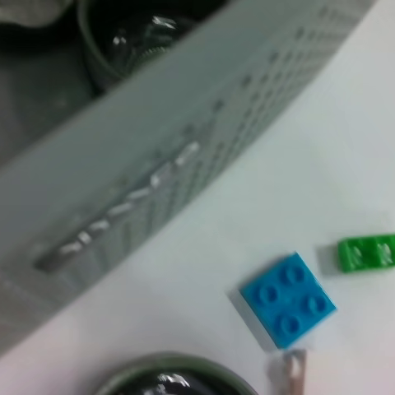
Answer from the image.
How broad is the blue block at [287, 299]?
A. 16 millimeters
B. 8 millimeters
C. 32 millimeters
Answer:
C
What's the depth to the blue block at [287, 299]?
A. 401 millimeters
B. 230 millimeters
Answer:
B
